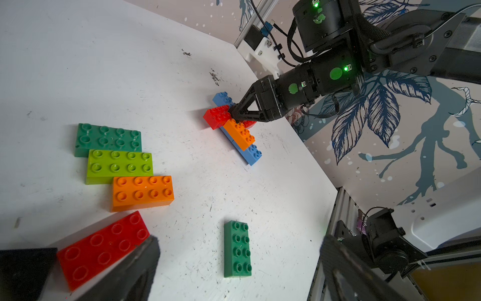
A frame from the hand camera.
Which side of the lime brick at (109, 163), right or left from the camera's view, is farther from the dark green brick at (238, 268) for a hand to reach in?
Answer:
Left
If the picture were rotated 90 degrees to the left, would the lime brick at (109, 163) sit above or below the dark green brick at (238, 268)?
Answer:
Below
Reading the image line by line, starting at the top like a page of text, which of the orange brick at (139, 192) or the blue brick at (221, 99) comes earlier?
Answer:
The blue brick
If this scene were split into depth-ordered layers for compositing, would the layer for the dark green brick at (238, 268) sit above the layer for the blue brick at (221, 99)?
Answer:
Yes
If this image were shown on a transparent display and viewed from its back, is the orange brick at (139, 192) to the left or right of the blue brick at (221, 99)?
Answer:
Right
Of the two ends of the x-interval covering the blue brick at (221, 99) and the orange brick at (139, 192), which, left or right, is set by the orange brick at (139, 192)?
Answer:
Left
